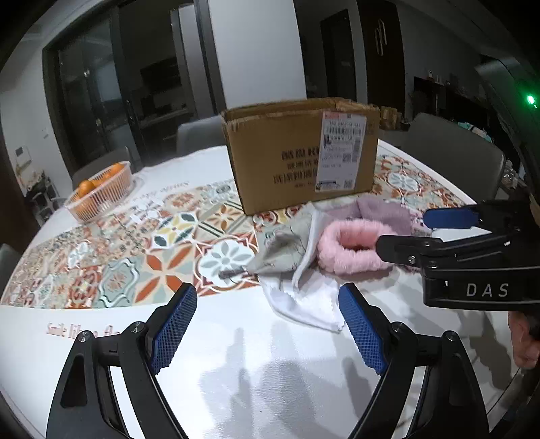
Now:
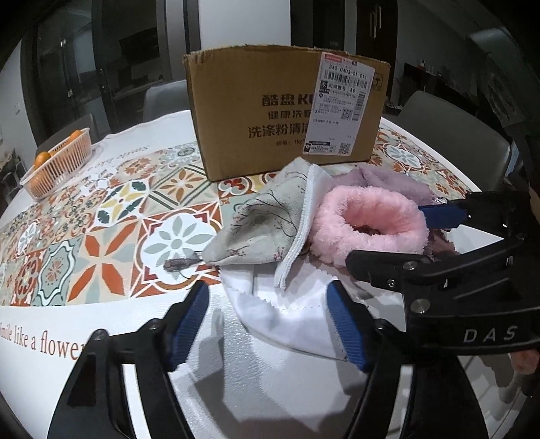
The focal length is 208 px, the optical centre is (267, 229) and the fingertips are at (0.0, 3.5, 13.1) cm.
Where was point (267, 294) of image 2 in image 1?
[288, 291]
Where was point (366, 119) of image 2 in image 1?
[363, 158]
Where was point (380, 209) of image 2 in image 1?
[363, 234]
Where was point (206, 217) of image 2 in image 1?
[246, 242]
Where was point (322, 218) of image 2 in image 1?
[323, 243]
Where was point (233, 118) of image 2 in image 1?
[262, 170]
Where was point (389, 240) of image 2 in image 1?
[369, 254]
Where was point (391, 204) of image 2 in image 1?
[370, 230]
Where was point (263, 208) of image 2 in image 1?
[285, 237]
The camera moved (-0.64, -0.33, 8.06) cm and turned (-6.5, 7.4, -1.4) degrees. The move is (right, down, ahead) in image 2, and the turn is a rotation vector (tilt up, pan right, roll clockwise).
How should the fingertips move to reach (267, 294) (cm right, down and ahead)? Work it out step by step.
In image 1: (288, 291)
Lens distortion: small
Without the rotation = (288, 291) rotated by (6.5, -7.4, 1.4) degrees = (260, 266)
Parallax in y = 266 - 294 = -28 px
Pixels from centre = 266 - 229 = 37 px
Depth = (focal length · move down - pixels from centre · move ahead) / parallax = (208 · (-0.33) - 37 · 8.06) / (-28) = (-68.64 - 298.22) / (-28) = -366.86 / (-28) = 13.1 cm
Right of the camera = (x - centre x) · depth / focal length = (267 - 267) · 13.1 / 208 = 0.0 cm
Down from the camera = (y - centre y) · depth / focal length = (294 - 229) · 13.1 / 208 = 4.1 cm
Offset = (right, down, depth) - fingertips = (0.0, 4.1, 13.1) - (0.0, 3.5, 13.1) = (0.0, 0.6, 0.0) cm
Between the fingers? yes
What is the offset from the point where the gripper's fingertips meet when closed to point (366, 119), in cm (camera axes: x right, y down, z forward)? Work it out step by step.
In image 1: (363, 158)
Lens distortion: too large to triangulate
Depth ≈ 21.1 cm
Right of the camera ≈ 12.3 cm
Down from the camera ≈ -13.8 cm
Offset = (right, down, depth) - fingertips = (12.3, -13.8, 21.1) - (0.0, 3.5, 13.1) = (12.3, -17.3, 8.0) cm
Between the fingers? no
